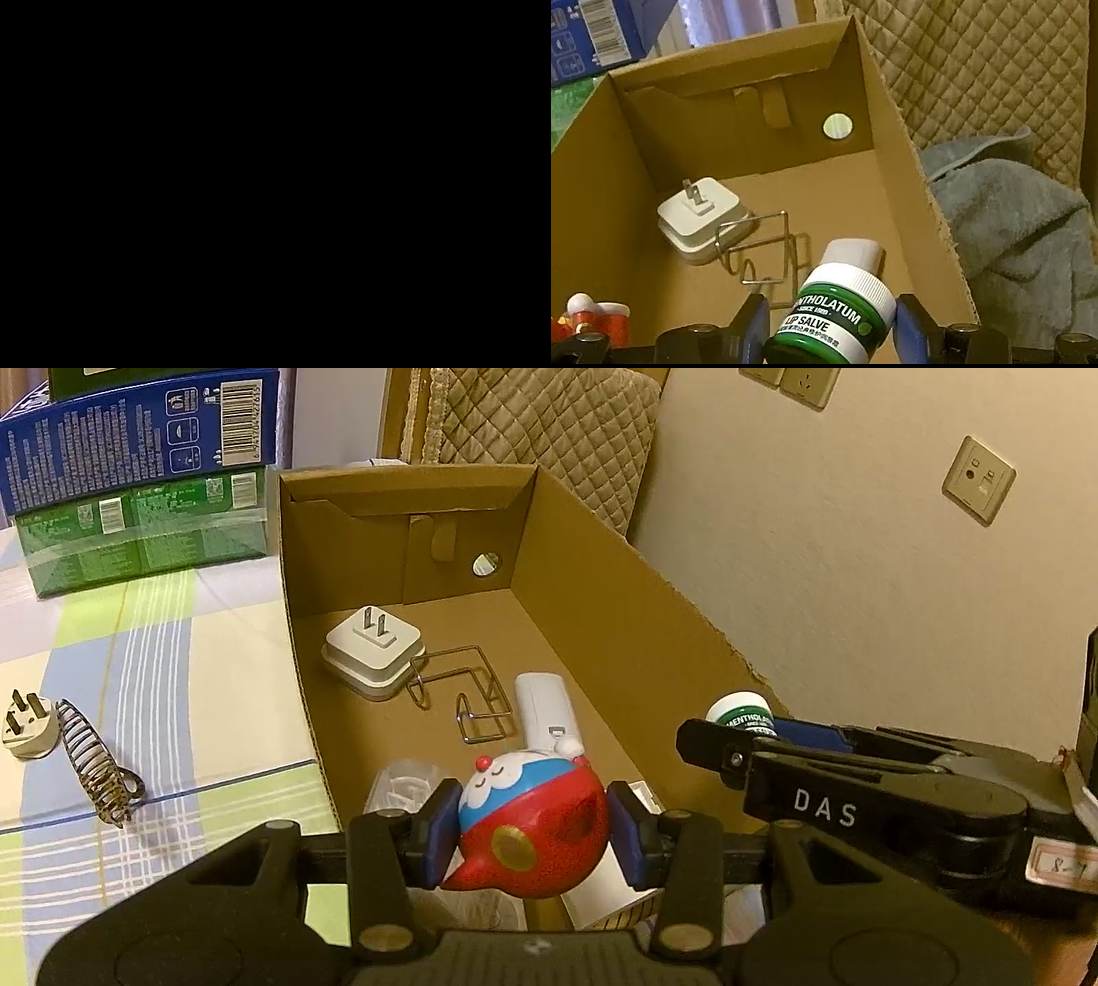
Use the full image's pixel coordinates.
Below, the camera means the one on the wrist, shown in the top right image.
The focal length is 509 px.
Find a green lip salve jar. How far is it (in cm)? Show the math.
Location: (828, 336)
Opposite edges: (791, 309), (873, 352)
Size in the image = sqrt((873 - 791)^2 + (352 - 309)^2) = 93 px
True size: about 2.4 cm
Distance from the camera = focal length * true size / size in the image = 509 * 2.4 / 93 = 13.1 cm
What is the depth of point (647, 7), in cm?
50.1
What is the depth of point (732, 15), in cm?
153.1
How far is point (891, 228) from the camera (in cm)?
37.5
